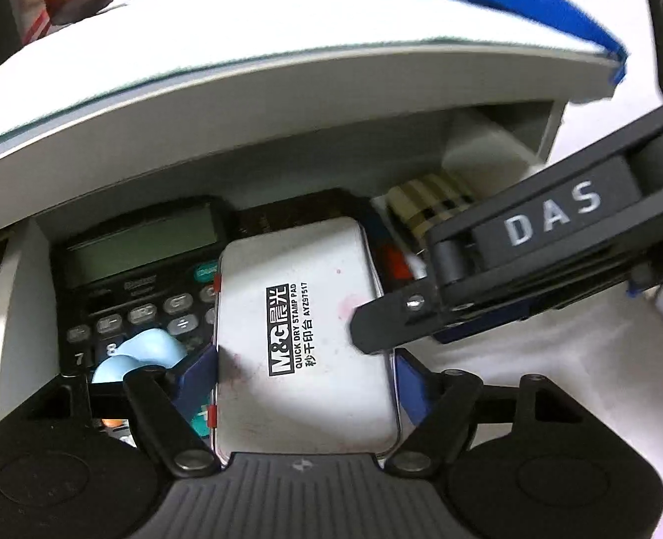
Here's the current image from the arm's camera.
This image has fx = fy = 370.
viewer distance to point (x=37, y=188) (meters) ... 0.08
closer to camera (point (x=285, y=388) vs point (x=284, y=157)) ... point (x=285, y=388)
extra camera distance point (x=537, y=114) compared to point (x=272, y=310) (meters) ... 0.06
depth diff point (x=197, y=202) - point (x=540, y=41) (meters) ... 0.09
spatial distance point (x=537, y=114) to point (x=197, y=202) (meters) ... 0.23
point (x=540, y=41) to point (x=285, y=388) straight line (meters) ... 0.18
